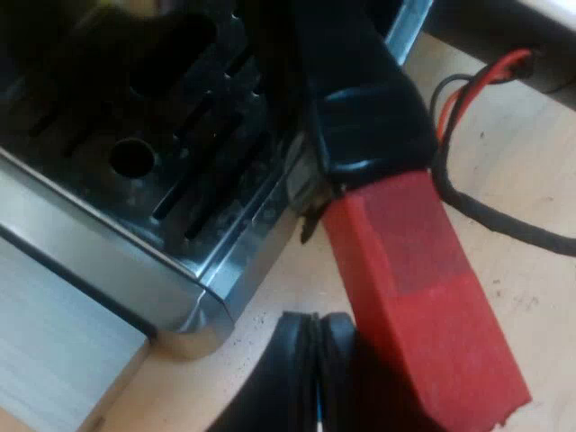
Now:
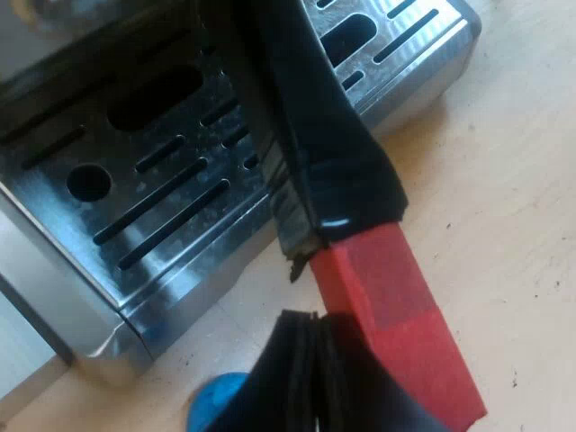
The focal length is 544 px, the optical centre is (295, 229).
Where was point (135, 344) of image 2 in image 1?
[219, 310]
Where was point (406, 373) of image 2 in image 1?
moved
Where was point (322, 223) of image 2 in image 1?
moved
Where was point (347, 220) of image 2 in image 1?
moved
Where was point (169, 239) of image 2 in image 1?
[226, 201]
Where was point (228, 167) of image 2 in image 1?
[264, 117]
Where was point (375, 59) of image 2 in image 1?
out of view
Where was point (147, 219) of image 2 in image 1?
[199, 184]
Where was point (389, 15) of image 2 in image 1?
out of view
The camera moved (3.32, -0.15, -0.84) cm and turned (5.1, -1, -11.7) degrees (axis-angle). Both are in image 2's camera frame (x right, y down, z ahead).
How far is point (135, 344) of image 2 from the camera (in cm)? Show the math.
Same point in image 1: (219, 310)
Lens distortion: small
Corrected for the turn = (219, 310) rotated by (-5.1, 1, 11.7) degrees = (207, 343)
Disparity in x = 207 - 135 = 72 px
Pixels from centre = 207 - 295 = -88 px
Depth = (focal length * move right - pixels from centre * move ahead) / disparity = (544 * 3.32 - (-88) * (-0.84)) / 72 = (1806.08 - 73.92) / 72 = 1732.16 / 72 = 24.1 cm
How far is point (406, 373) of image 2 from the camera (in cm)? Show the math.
Same point in image 1: it moved, so can't triangulate
Depth ≈ 10.2 cm
